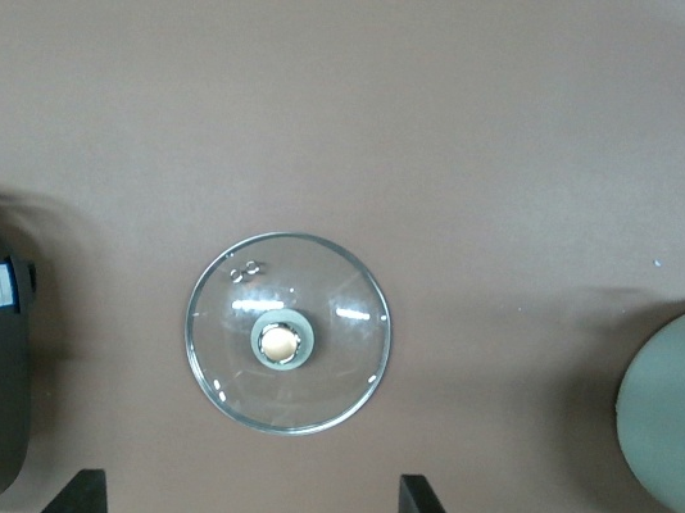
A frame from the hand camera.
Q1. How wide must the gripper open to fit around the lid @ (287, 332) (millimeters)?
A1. 240 millimeters

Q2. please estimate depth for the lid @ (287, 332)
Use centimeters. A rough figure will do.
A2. 53 centimeters

